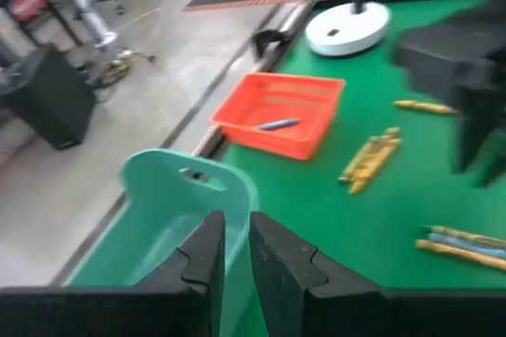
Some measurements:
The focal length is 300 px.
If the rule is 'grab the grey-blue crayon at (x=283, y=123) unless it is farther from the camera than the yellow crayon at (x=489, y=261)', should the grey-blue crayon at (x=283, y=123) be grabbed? No
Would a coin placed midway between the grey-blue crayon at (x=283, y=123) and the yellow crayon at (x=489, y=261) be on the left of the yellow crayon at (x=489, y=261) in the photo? Yes
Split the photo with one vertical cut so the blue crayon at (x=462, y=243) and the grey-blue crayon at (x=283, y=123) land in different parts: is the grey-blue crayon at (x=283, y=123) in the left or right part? Left
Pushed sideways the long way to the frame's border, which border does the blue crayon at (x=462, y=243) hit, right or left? Left
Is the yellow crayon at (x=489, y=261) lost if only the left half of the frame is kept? Yes
